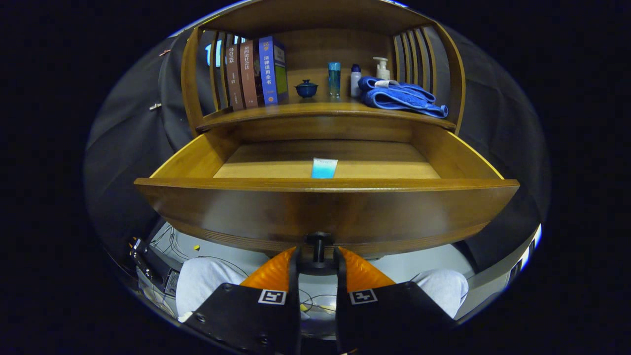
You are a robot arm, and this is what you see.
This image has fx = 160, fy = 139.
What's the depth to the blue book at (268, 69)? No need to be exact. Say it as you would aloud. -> thirty centimetres
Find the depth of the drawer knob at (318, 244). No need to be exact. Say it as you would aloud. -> twelve centimetres
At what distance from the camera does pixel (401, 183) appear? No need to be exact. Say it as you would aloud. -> ten centimetres
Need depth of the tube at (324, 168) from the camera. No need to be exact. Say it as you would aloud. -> twenty-eight centimetres
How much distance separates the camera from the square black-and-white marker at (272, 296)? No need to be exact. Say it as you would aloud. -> six centimetres
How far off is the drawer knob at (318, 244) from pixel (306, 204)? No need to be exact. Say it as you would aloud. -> four centimetres
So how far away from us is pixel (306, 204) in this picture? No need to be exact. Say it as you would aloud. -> eleven centimetres
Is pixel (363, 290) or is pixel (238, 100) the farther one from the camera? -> pixel (238, 100)
